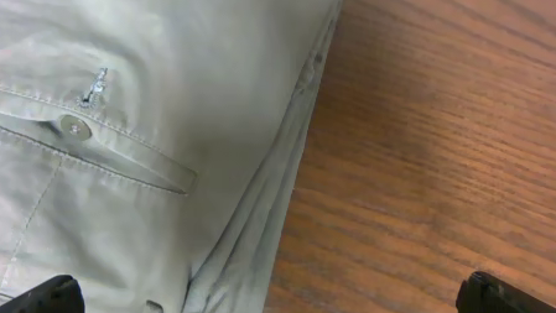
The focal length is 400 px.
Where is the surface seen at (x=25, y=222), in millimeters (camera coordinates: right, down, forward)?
(-114, 29, 178)

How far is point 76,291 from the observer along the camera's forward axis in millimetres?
93

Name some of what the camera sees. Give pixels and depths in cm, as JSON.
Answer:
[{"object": "buttoned welt pocket", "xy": [65, 134], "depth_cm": 19.0}]

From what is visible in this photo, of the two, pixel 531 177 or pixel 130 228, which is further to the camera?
pixel 531 177

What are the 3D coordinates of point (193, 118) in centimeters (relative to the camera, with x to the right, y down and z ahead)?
(-4.2, -1.9, 20.0)

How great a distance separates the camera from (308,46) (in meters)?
0.218

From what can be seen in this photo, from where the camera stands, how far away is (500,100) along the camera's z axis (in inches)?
9.86

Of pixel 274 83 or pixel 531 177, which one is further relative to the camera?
pixel 531 177

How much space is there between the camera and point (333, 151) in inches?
9.16

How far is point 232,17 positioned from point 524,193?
197 mm

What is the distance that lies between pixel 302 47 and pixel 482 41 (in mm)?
127

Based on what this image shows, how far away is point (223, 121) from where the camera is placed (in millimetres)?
202

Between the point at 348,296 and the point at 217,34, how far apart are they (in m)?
0.155

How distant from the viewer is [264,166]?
0.679 ft

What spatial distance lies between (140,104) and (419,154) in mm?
158

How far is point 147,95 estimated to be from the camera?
199 mm

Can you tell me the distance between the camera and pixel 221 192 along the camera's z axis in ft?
0.644

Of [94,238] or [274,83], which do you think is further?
[274,83]
